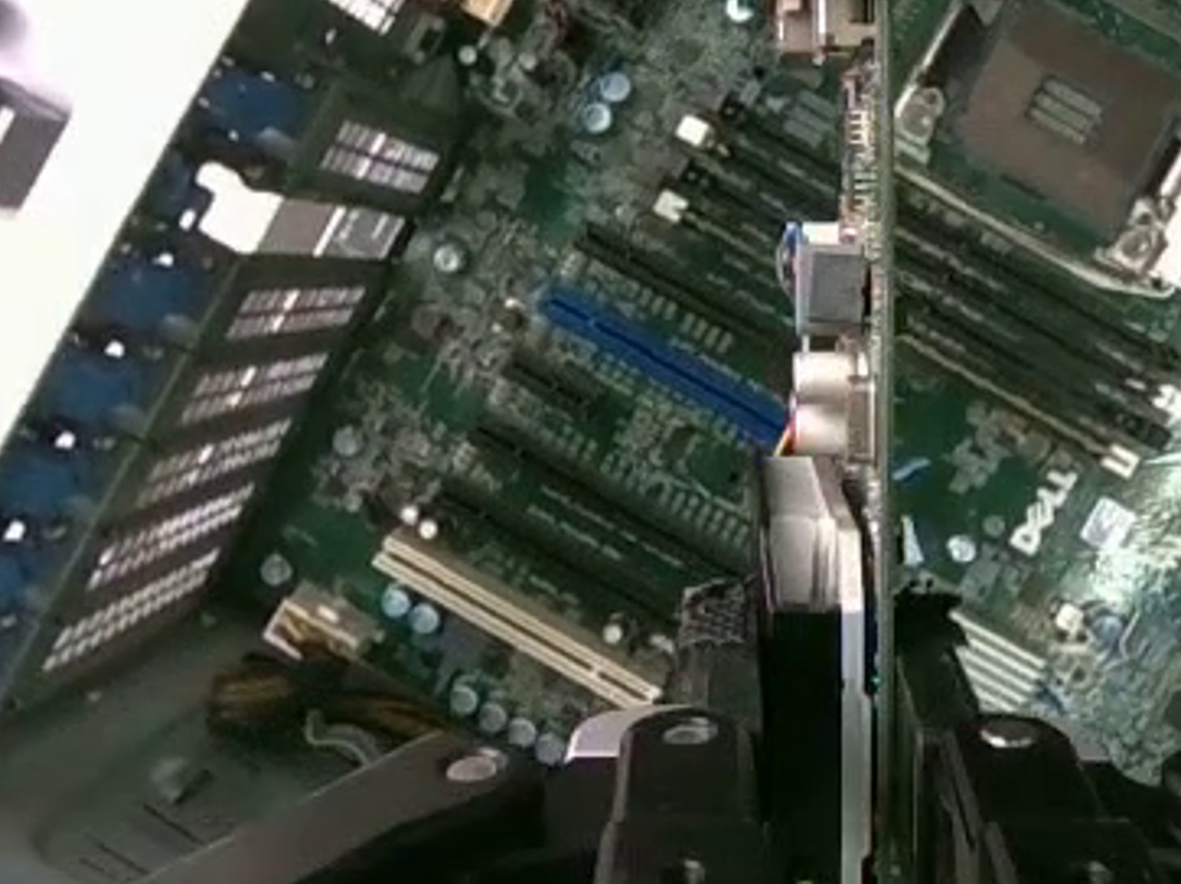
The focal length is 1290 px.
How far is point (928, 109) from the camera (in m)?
0.358
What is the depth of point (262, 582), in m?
0.363
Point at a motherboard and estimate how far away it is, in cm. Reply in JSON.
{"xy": [1172, 442], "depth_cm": 36.1}
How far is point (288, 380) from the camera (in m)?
0.327
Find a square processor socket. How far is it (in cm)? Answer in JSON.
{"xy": [1071, 115], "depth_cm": 36.2}
